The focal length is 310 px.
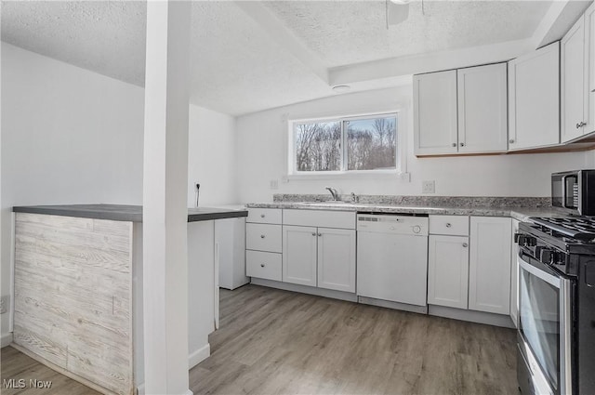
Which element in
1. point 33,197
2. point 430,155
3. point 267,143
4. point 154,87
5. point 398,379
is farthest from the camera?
point 267,143

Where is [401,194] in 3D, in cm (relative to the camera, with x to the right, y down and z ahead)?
(110, -3, 327)

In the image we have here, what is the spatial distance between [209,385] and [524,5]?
122 inches

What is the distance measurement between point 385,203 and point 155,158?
257 cm

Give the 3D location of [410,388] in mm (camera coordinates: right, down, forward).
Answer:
(612, 1033, 1664)

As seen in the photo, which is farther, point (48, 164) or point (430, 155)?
point (430, 155)

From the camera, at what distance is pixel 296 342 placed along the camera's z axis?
2.16 meters

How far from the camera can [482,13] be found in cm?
218

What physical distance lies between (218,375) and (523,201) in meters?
2.86

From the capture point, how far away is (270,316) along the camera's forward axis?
2607 mm

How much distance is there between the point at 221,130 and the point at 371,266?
8.41ft

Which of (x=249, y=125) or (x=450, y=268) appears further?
(x=249, y=125)

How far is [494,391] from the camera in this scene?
1.63 meters

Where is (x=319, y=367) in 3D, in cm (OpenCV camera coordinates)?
(13, 103, 186)

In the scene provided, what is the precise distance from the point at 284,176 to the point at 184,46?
2.65 m

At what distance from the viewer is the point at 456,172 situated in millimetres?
3016

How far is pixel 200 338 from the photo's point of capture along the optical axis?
76.0 inches

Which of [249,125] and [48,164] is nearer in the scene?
[48,164]

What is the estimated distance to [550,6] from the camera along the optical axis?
81.0 inches

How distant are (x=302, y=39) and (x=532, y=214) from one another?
2164mm

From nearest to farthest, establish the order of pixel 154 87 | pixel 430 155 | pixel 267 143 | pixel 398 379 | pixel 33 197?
1. pixel 154 87
2. pixel 398 379
3. pixel 33 197
4. pixel 430 155
5. pixel 267 143

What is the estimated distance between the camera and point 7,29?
1.95 meters

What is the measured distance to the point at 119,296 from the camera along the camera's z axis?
155cm
